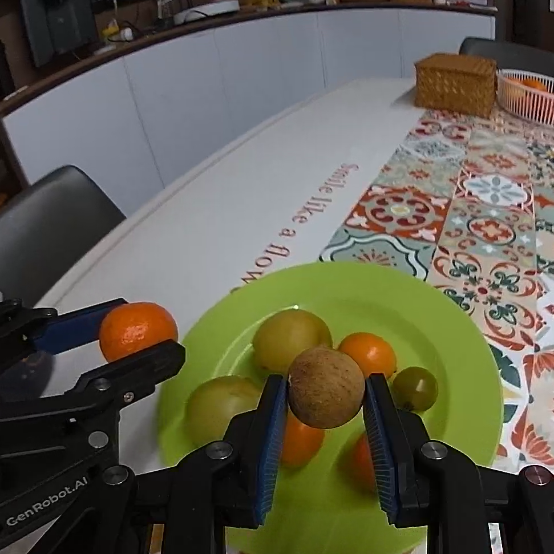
Tell me how wide the small brown kiwi at (324, 379) is.
Approximately 2.4 cm.
Is the green plate nearer the camera than the small brown kiwi at (324, 379), or is it the reverse?
That's the small brown kiwi.
Tell me the distance between the camera and the orange at (131, 328).
I'd say 14.1 cm.
